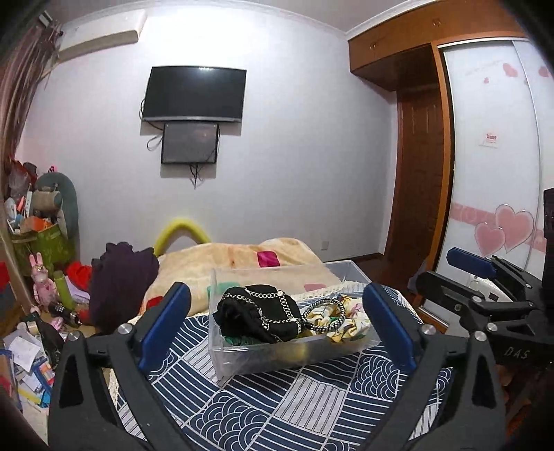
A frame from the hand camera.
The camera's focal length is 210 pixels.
* **the surface at [222, 379] distance from viewpoint (centimetres):** 21
* **depth reading for the surface at [198, 179] (centimetres):** 143
* **further back: the surface at [184, 326] or the surface at [371, 169]:** surface at [371, 169]
* **camera-to-surface at [267, 50] distance (centimetres):** 133
* **depth of the surface at [130, 87] (centimetres):** 103
* **the surface at [242, 266] distance from viewpoint (centimetres):** 78
* **direct distance the surface at [198, 179]–the surface at [242, 266] (centimetres):** 92
* **estimated 3D distance, the surface at [222, 379] to the surface at [371, 169] (centimetres):** 222
